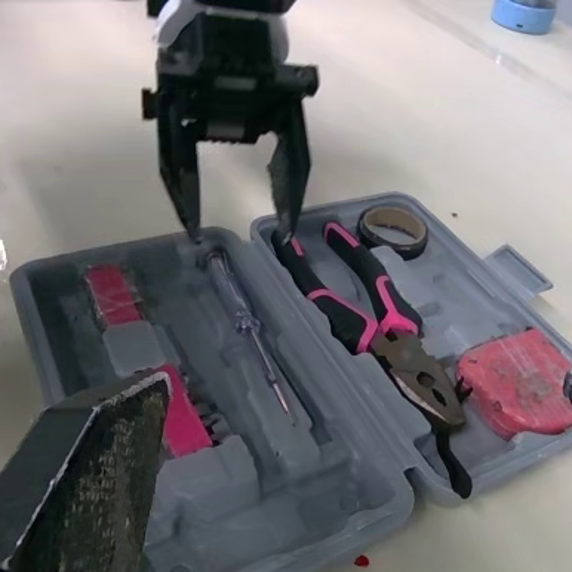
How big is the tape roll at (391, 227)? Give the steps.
Physical size ≈ 4.2 cm
Edges: (361, 215), (426, 241)
Size in pixels = √((426 - 361)² + (241 - 215)²) = 70 px
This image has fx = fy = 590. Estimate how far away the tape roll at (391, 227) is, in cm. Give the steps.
Depth = focal length × physical size / size in pixels = 590 × 4.2 / 70 = 35.4 cm
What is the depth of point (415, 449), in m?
0.245
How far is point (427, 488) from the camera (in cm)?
23.8
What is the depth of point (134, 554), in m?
0.083
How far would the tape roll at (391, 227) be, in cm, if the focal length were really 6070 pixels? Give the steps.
Depth = focal length × physical size / size in pixels = 6070 × 4.2 / 70 = 364.2 cm
